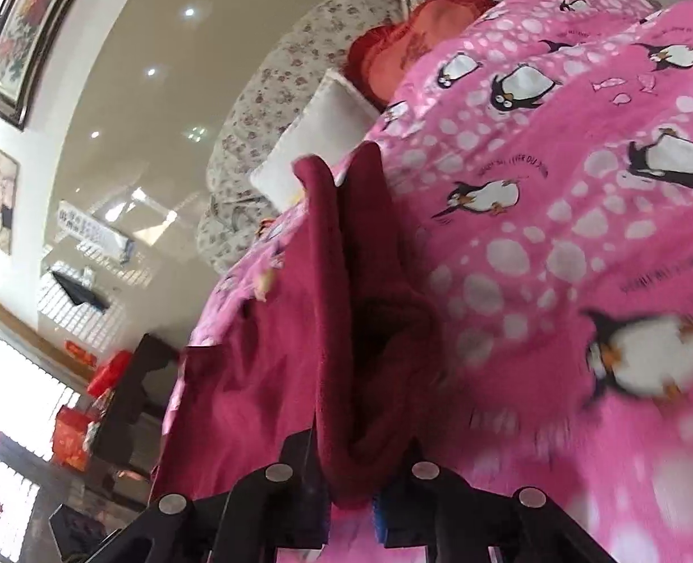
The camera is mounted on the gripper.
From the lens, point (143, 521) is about 53 millimeters away.
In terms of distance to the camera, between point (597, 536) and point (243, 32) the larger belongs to point (243, 32).
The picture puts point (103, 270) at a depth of 1632 millimeters.
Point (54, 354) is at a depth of 1984 millimeters.
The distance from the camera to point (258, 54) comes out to 1083 millimeters.
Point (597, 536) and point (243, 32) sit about 1489 millimeters from each other.
